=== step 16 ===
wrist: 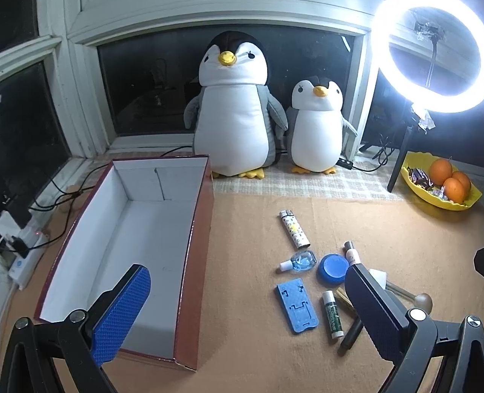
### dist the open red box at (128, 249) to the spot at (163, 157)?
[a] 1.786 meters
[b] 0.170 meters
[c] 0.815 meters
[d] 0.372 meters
b

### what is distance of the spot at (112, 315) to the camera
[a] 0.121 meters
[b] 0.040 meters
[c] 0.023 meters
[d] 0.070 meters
d

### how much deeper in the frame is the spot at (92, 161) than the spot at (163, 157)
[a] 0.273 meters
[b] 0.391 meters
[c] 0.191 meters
c

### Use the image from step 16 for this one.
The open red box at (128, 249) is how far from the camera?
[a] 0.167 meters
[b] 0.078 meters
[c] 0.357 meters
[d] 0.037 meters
c

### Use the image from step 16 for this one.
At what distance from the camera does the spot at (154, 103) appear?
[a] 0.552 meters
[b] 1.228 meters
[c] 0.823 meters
a

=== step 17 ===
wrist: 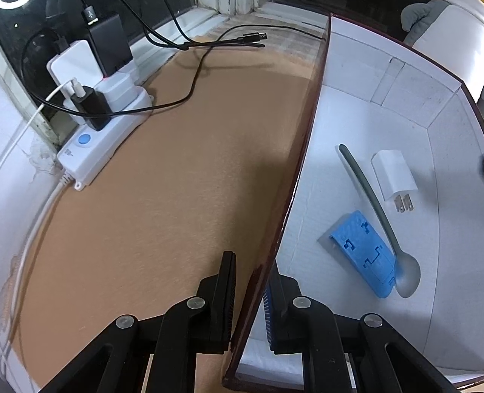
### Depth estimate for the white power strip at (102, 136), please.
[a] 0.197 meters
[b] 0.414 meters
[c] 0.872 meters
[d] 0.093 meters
a

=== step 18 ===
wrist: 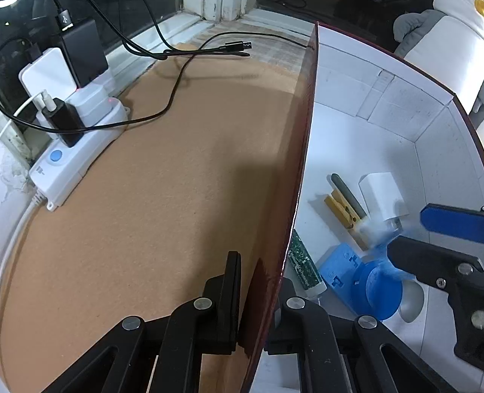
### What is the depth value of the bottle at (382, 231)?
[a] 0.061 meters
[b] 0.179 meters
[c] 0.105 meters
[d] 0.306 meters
b

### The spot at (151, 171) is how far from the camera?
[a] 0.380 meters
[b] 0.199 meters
b

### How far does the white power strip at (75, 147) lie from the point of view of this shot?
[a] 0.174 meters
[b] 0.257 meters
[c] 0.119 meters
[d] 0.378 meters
a

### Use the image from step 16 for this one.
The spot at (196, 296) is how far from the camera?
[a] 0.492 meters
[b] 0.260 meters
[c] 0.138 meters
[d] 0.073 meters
b

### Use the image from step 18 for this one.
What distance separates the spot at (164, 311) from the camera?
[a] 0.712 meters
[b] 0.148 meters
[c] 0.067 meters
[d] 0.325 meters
b

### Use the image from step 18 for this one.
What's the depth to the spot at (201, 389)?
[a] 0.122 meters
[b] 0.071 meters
a

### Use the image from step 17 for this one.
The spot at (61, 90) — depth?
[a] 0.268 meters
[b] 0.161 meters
b

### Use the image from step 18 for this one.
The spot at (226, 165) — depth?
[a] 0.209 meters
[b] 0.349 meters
a

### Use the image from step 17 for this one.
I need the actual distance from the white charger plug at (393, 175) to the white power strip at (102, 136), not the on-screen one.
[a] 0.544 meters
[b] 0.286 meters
b

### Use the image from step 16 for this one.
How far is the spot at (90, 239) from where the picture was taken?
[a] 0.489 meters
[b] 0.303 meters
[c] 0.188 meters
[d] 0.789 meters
b

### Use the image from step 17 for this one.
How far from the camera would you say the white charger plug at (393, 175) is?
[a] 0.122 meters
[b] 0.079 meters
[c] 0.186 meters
c

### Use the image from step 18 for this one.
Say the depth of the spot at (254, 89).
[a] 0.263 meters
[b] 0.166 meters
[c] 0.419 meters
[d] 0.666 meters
a

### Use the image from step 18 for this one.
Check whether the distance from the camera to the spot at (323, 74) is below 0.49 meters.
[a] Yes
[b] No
a

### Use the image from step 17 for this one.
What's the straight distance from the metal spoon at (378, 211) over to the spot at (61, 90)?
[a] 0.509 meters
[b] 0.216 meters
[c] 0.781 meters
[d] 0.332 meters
d

